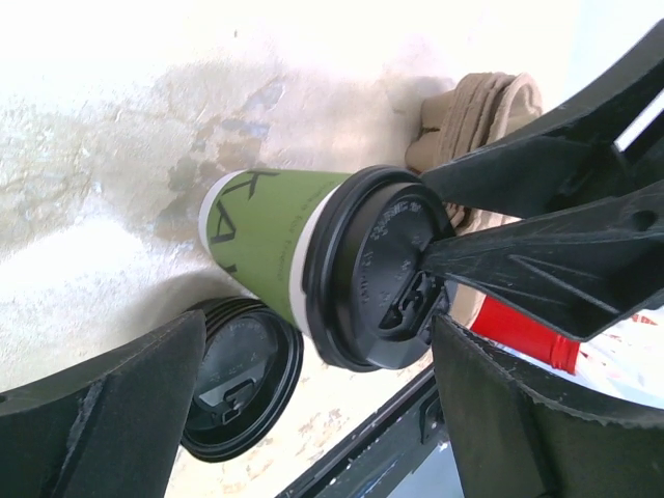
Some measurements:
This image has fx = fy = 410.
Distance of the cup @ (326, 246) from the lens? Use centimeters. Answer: 14.6 centimeters
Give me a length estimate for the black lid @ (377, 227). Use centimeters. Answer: 8.5 centimeters
